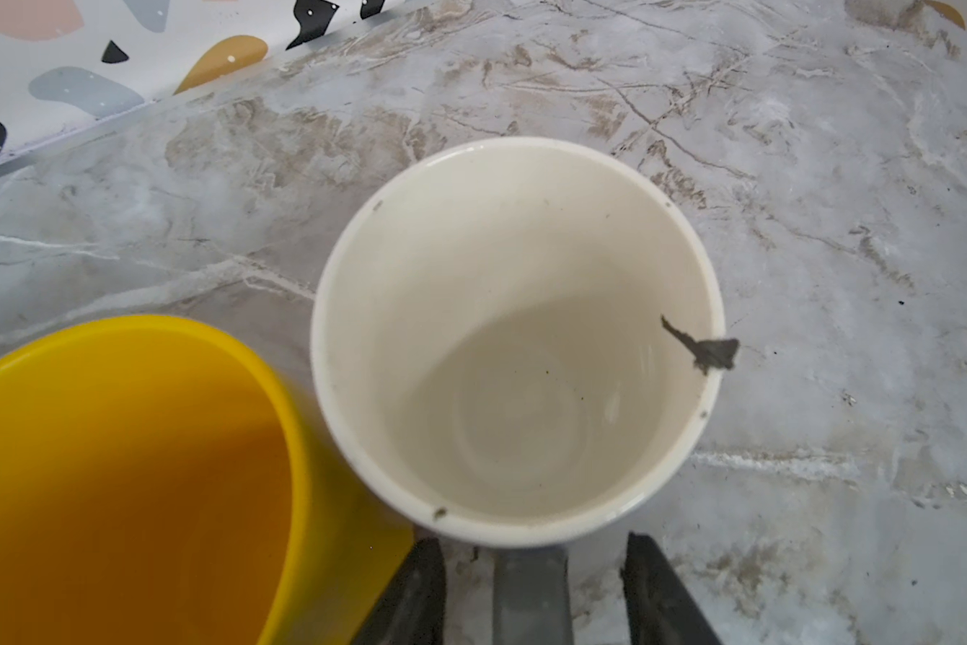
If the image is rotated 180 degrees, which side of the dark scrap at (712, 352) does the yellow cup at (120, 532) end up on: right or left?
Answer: Right
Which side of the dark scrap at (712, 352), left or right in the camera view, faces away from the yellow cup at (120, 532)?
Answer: Right
